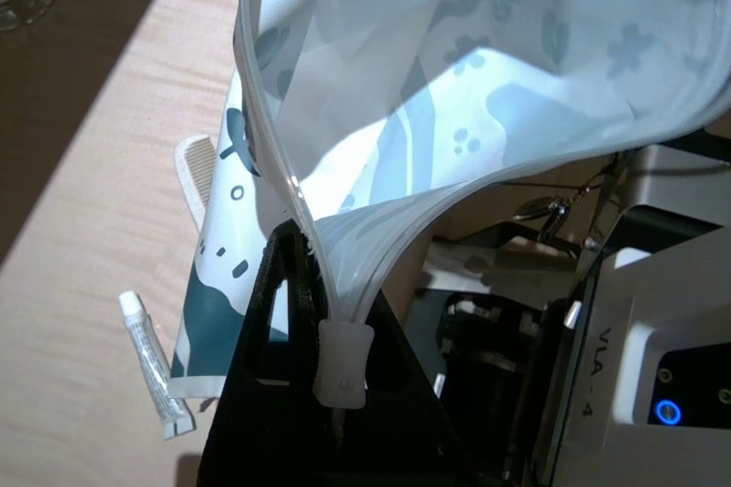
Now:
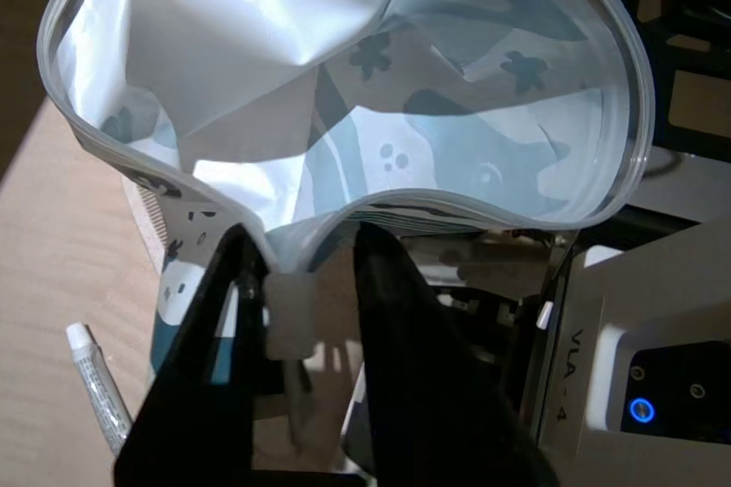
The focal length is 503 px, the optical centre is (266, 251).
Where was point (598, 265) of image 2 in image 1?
[628, 266]
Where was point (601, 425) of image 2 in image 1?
[627, 420]
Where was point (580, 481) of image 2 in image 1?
[604, 473]
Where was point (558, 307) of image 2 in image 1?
[587, 306]
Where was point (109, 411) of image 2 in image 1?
[157, 374]
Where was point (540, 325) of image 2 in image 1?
[568, 324]
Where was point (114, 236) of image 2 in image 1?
[166, 213]
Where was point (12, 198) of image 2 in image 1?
[72, 174]
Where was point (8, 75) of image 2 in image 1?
[70, 60]
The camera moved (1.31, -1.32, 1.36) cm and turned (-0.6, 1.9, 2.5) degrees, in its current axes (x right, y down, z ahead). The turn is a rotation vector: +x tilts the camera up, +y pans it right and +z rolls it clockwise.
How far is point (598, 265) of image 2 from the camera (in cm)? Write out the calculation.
Same point in image 1: (628, 266)
Lens distortion: small
Without the rotation = (628, 266) rotated by (0.6, -1.9, -2.5) degrees = (603, 245)
Parallax in y = 245 - 265 = -20 px
Pixels from centre = 245 - 251 = -6 px
Depth = (focal length × move down - pixels from centre × move ahead) / parallax = (503 × (-1.32) - (-6) × 1.36) / (-20) = (-663.96 - (-8.16)) / (-20) = -655.8 / (-20) = 32.8 cm
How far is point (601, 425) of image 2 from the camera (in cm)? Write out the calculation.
Same point in image 1: (627, 420)
Lens distortion: small
Without the rotation = (627, 420) rotated by (0.6, -1.9, -2.5) degrees = (608, 395)
Parallax in y = 395 - 425 = -30 px
Pixels from centre = 395 - 251 = 144 px
Depth = (focal length × move down - pixels from centre × move ahead) / parallax = (503 × (-1.32) - 144 × 1.36) / (-30) = (-663.96 - 195.84) / (-30) = -859.8 / (-30) = 28.7 cm
